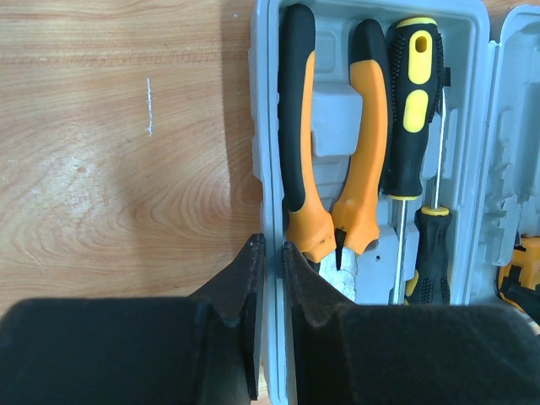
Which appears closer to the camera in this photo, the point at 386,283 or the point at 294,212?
the point at 294,212

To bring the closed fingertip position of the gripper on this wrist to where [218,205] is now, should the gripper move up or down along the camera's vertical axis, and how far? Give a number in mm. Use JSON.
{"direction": "up", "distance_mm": 19}

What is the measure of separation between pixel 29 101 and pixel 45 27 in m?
0.03

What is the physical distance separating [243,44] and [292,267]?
0.10m

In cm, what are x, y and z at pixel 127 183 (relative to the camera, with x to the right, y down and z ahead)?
(-6.2, -0.9, 13.7)

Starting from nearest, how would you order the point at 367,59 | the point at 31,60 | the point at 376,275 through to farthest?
the point at 31,60, the point at 367,59, the point at 376,275

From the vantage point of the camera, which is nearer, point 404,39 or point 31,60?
point 31,60

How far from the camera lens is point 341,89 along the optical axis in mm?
146

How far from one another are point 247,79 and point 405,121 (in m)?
0.07

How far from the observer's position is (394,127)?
0.15m

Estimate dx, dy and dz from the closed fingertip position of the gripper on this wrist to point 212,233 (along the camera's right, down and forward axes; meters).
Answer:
(-0.029, -0.005, 0.006)

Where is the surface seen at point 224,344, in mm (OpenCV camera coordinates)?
(-7, 20, 47)

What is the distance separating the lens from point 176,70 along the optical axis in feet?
0.44

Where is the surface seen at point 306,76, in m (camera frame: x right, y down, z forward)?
(0.013, -0.051, 0.131)

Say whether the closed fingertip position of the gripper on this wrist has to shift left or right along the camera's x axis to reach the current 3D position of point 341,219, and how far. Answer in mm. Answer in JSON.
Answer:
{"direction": "right", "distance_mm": 32}

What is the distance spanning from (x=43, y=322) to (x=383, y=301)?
0.574 ft

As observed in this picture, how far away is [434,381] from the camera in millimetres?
30

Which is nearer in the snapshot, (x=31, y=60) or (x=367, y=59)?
(x=31, y=60)

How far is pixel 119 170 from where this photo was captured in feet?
0.44

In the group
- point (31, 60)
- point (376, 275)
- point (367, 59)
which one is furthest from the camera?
point (376, 275)

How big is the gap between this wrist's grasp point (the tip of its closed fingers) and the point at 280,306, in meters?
0.03

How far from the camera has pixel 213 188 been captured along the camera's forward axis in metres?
0.15

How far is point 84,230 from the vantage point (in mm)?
135

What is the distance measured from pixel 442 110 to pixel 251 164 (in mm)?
101

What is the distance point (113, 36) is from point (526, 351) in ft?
0.49

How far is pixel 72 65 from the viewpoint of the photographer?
0.397 ft

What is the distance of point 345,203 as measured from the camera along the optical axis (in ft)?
0.52
